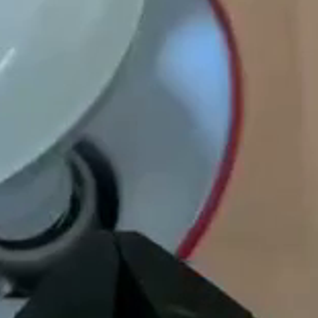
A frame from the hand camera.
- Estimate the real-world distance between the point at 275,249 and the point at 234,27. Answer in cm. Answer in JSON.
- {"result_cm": 11.5}
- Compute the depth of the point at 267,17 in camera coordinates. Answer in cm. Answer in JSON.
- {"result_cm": 33.7}
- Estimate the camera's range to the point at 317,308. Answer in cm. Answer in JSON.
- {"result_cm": 26.6}
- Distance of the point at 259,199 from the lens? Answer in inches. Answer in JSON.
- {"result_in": 11.3}
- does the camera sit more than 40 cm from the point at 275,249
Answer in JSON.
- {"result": false}
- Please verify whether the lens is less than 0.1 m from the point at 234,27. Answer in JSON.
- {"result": false}
